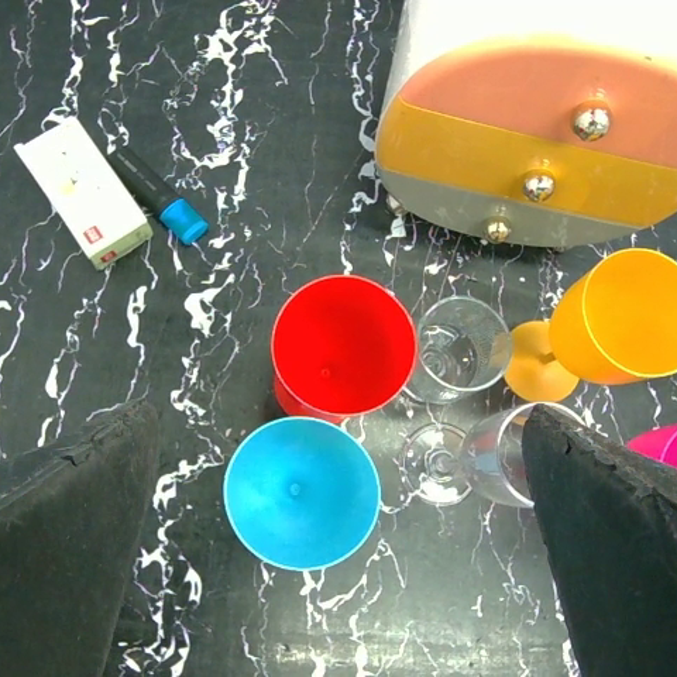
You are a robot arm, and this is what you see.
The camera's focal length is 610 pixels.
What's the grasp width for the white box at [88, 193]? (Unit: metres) The white box at [88, 193]: about 0.054 m.
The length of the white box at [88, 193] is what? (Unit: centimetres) About 11.8 cm, I think.
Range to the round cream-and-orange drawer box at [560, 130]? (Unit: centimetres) Somewhere near 37.5 cm.
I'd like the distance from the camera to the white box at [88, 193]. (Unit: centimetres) Its depth is about 48.6 cm.
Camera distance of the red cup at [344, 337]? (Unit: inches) It's roughly 16.5 in from the lens.
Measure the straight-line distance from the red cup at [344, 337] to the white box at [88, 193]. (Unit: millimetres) Roughly 246 mm in a straight line.
